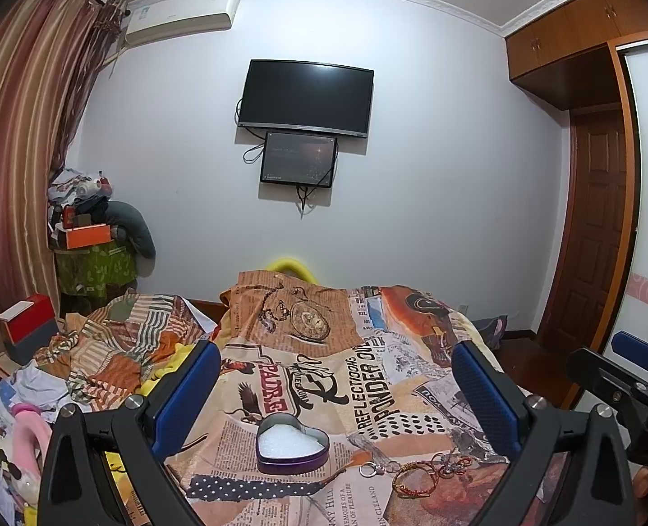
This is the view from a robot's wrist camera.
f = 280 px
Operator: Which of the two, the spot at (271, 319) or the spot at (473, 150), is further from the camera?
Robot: The spot at (473, 150)
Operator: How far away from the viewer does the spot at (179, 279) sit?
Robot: 163.7cm
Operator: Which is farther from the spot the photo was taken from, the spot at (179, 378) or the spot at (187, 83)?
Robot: The spot at (187, 83)
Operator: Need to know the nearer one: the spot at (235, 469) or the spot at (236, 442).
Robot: The spot at (235, 469)
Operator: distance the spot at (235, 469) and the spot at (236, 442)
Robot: 5.1cm
